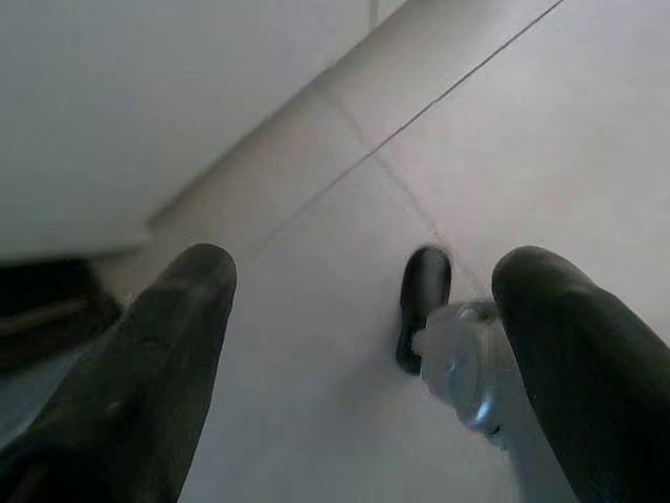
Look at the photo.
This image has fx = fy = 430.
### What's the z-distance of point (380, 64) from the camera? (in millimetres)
629

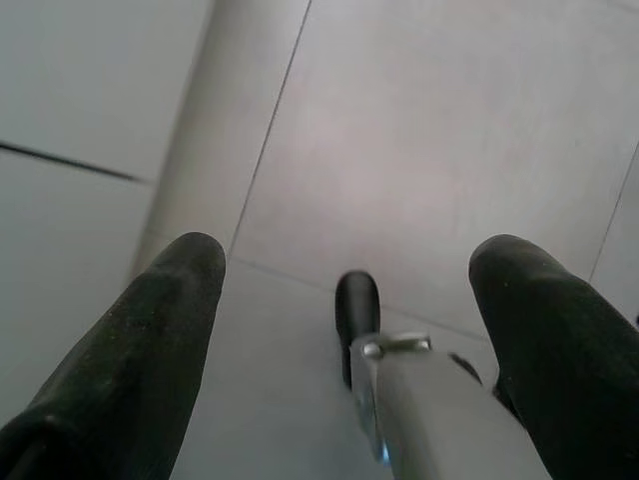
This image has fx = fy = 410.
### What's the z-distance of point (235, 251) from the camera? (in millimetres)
666

